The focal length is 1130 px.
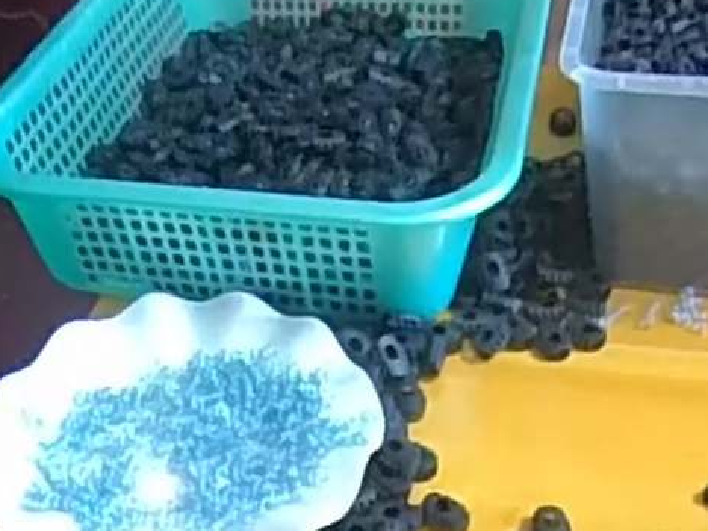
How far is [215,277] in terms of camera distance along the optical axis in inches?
24.04

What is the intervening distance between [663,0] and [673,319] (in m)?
0.229

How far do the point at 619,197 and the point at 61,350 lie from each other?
11.81 inches

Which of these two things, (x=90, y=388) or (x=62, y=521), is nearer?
(x=62, y=521)

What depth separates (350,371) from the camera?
0.555 m

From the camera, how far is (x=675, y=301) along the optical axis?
24.33 inches

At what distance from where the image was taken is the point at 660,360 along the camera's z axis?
1.909ft

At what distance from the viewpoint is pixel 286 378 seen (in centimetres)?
56.1

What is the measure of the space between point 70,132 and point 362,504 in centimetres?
31.9

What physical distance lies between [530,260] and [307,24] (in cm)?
31.9

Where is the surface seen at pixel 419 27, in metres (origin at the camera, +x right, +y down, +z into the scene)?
(0.049, -0.177, 0.847)

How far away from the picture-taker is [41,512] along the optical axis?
502 millimetres

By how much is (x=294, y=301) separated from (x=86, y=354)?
0.112 meters

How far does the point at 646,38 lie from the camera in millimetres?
702

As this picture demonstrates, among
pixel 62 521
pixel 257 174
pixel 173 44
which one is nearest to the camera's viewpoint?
pixel 62 521

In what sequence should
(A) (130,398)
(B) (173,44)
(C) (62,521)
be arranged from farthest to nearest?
(B) (173,44), (A) (130,398), (C) (62,521)

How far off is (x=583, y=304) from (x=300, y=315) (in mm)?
150

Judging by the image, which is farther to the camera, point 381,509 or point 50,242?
point 50,242

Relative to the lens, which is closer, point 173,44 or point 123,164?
point 123,164

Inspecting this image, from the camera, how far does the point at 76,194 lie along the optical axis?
0.595 meters

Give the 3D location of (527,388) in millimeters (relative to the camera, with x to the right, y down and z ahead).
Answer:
(86, 61, 574)

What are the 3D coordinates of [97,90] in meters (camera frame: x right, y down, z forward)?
(-0.168, -0.115, 0.731)

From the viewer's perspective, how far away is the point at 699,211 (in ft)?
1.897
